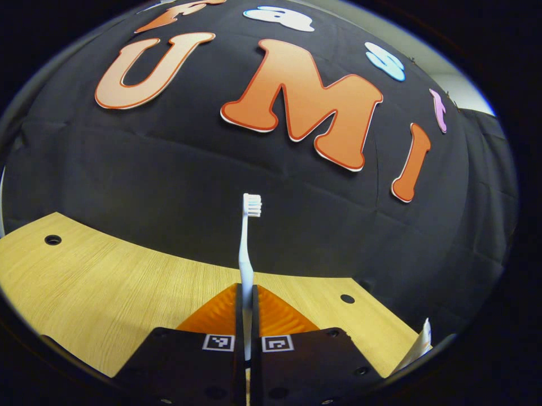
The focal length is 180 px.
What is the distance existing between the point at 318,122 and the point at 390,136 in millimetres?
279

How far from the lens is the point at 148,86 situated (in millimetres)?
270

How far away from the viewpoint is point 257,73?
12.77 inches

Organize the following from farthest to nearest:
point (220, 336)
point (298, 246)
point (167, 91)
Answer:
point (298, 246)
point (167, 91)
point (220, 336)

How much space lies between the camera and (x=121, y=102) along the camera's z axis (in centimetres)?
26.2

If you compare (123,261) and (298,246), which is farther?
(298,246)

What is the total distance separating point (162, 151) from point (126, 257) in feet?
0.99

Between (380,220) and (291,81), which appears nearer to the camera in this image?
(291,81)

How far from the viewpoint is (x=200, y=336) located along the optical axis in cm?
5.9

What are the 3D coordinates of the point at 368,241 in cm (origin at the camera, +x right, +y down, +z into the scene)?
(33.5, 14.3, 53.5)

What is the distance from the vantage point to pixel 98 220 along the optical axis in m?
0.32

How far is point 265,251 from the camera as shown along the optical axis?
17.79 inches

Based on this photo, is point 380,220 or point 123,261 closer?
point 123,261

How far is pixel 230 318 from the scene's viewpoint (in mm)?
86

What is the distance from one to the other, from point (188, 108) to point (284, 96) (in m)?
0.22

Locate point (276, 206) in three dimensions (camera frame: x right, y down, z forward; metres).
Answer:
(0.014, 0.008, 0.424)

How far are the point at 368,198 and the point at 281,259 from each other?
32.8 centimetres

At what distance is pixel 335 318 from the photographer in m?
0.35

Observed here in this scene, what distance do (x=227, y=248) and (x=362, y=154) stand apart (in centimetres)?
46.4

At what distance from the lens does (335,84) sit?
36.4 cm

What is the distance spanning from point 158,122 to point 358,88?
1.775 ft

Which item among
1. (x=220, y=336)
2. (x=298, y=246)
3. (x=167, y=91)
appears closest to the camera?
(x=220, y=336)

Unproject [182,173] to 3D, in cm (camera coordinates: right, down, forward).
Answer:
(-19.0, -7.4, 35.5)
